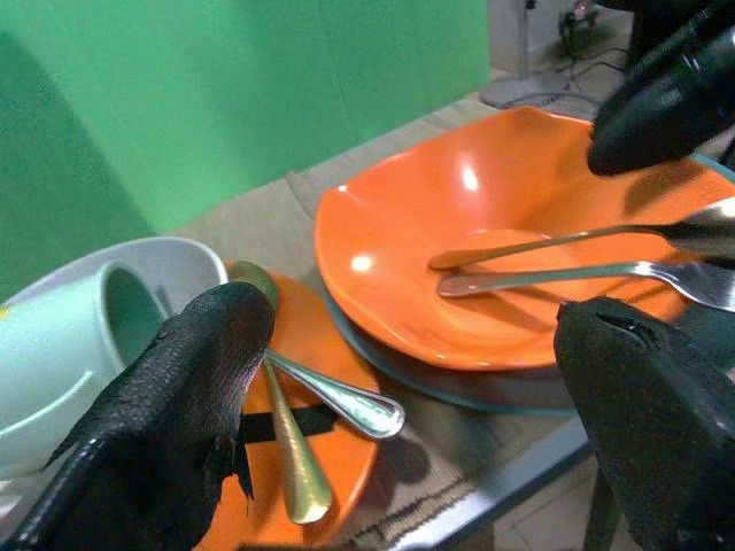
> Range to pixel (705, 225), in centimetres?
around 18.5 cm
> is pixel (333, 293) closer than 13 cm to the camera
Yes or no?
no
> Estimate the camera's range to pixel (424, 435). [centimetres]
around 21.7 cm
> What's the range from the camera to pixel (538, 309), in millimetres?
around 237 mm
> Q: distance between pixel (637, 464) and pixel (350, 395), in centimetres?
around 14.8 cm
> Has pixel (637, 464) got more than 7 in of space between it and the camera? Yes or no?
no
